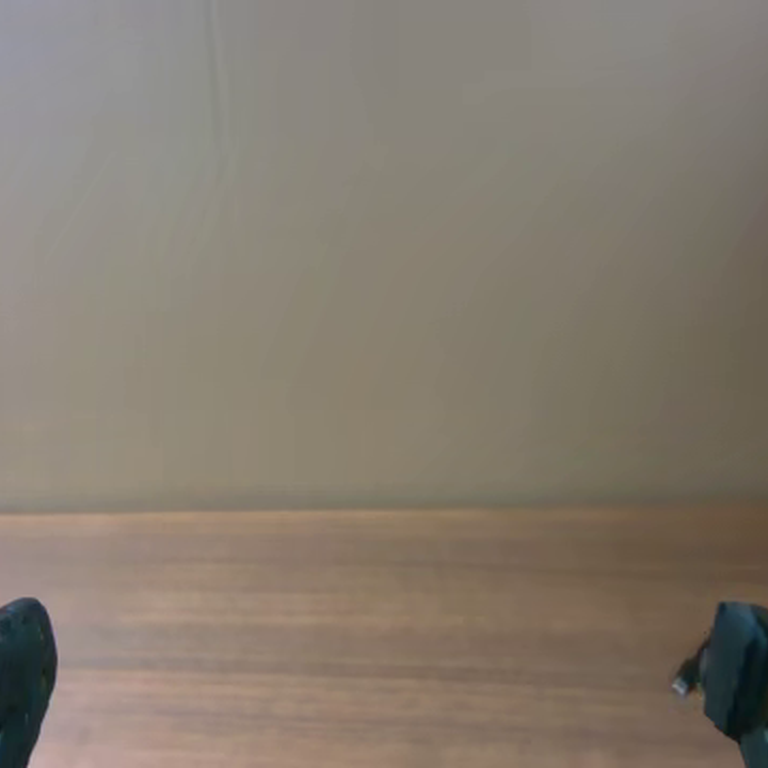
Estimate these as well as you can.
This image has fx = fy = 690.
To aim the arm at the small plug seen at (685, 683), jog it 18 cm to the right and 27 cm down.
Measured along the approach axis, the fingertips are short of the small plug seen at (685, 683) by 24 cm.
